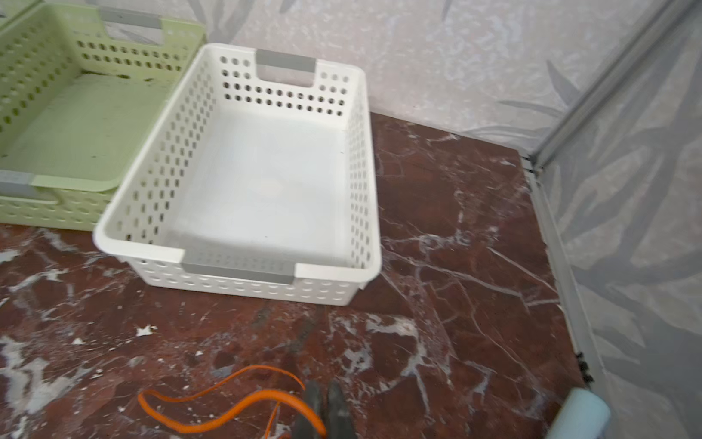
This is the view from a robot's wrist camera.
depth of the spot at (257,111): 0.418m.
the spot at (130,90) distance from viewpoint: 0.399m.
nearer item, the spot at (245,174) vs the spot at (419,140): The spot at (245,174).
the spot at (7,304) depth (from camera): 0.218m.
